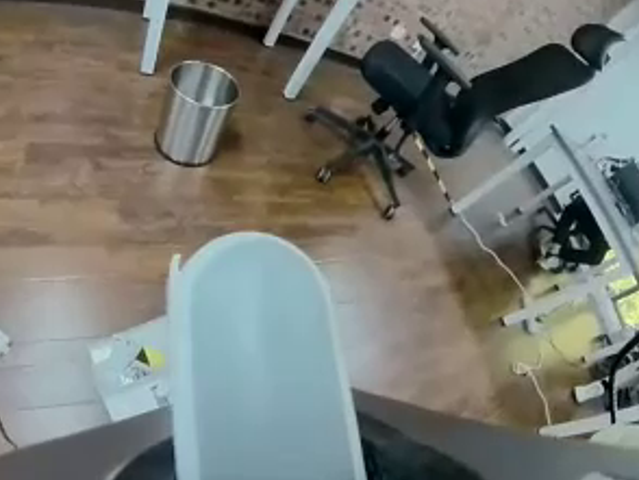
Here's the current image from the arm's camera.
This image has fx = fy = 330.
Can you estimate how long the trash can is?
A. 37.1cm B. 127.5cm C. 56.0cm D. 84.5cm
=> A.
Is the trash can small enough across to fit a 10cm opening?
A. No B. Yes
=> A.
If I'm looking through this camera, how far away is the trash can?
A. 143.7cm B. 316.6cm C. 96.8cm D. 213.3cm
=> C.
